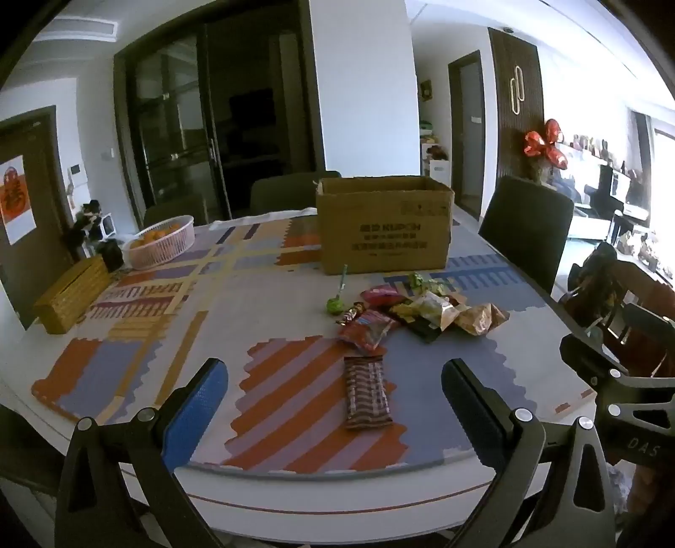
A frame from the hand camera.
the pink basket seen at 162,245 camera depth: 60cm.
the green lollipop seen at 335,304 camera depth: 38cm.
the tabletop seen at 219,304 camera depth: 44cm.
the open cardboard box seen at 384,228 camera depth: 42cm.
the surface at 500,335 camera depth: 31cm.
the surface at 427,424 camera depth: 22cm.
